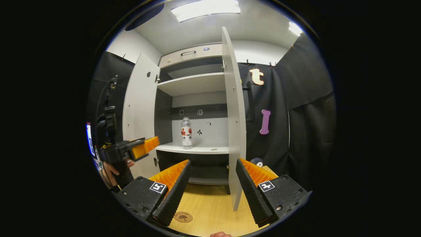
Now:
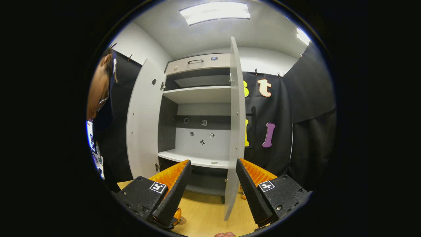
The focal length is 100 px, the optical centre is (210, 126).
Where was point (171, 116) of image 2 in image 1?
[166, 108]
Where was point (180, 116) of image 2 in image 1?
[175, 108]
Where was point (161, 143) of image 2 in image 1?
[158, 136]
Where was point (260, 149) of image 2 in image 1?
[257, 137]
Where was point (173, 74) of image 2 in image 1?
[167, 66]
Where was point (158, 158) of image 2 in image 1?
[156, 151]
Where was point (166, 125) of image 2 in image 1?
[162, 119]
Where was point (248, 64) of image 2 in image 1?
[239, 55]
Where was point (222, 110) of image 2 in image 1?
[217, 98]
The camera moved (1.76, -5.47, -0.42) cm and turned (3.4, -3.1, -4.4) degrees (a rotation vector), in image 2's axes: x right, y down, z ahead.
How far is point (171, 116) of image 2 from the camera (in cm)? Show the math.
Match in image 1: (166, 108)
Lens distortion: too large to triangulate
Depth ≈ 79.9 cm
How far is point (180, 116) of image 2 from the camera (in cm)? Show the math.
Match in image 1: (175, 108)
Lens distortion: small
With the camera's turn undone = (175, 108) rotated by (-3.4, 3.1, 4.4) degrees = (182, 112)
Parallax in y = 112 - 116 = -4 px, too small to triangulate
Depth ≈ 88.5 cm
